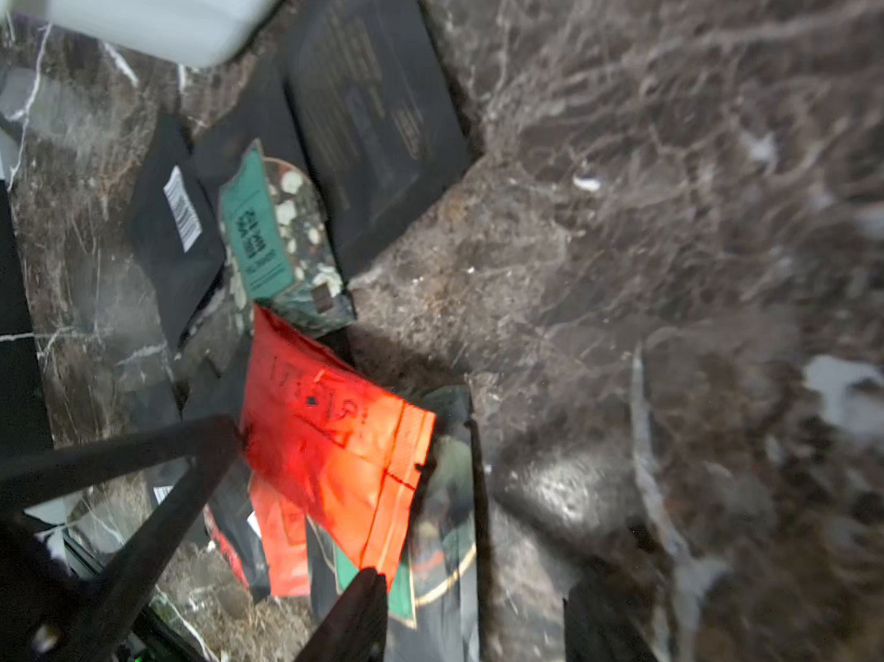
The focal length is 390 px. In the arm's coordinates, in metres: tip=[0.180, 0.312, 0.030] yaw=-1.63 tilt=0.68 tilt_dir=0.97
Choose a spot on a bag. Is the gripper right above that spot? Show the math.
Bag: pixel (337, 441)
Where the gripper would land: (510, 542)
Gap right in the image: about -0.050 m
Gap up in the image: about 0.022 m
Image right, in the arm's axes = (cos(yaw), sin(yaw)) = (cos(-1.63), sin(-1.63)) = (-0.059, -0.998)
Image up, in the arm's axes = (-sin(yaw), cos(yaw)) = (0.998, -0.059)
Move = gap right * image right + gap up * image up = -0.050 * (-0.059, -0.998) + 0.022 * (0.998, -0.059) = (0.025, 0.049) m
Goal = tip + move = (0.180, 0.312) + (0.025, 0.049) = (0.205, 0.361) m
Length of the move = sqrt(0.025^2 + 0.049^2) = 0.055 m
Lined up (within 0.02 m)? 0.055 >= 0.02, so no
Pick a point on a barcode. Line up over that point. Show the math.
Barcode: pixel (184, 213)
Where the gripper would land: (510, 542)
Gap right in the image: about -0.169 m
Gap up in the image: about 0.098 m
Image right, in the arm's axes = (cos(yaw), sin(yaw)) = (cos(-1.63), sin(-1.63)) = (-0.059, -0.998)
Image up, in the arm's axes = (-sin(yaw), cos(yaw)) = (0.998, -0.059)
Move = gap right * image right + gap up * image up = -0.169 * (-0.059, -0.998) + 0.098 * (0.998, -0.059) = (0.108, 0.163) m
Goal = tip + move = (0.180, 0.312) + (0.108, 0.163) = (0.288, 0.475) m
Length of the move = sqrt(0.108^2 + 0.163^2) = 0.196 m
Lined up before the move (within 0.02 m)? 0.196 >= 0.02, so no
